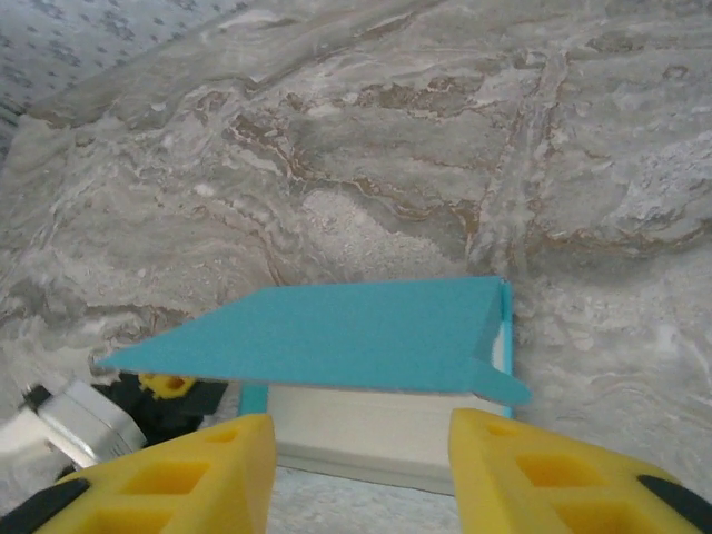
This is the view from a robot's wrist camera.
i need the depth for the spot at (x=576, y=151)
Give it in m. Approximately 0.322 m.
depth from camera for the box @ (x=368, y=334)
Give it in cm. Approximately 21.8 cm.
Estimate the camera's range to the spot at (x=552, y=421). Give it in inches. Approximately 10.8 in.
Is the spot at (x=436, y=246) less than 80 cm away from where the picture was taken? Yep.
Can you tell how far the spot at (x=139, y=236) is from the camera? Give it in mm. Approximately 499 mm.
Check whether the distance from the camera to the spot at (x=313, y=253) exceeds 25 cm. Yep.
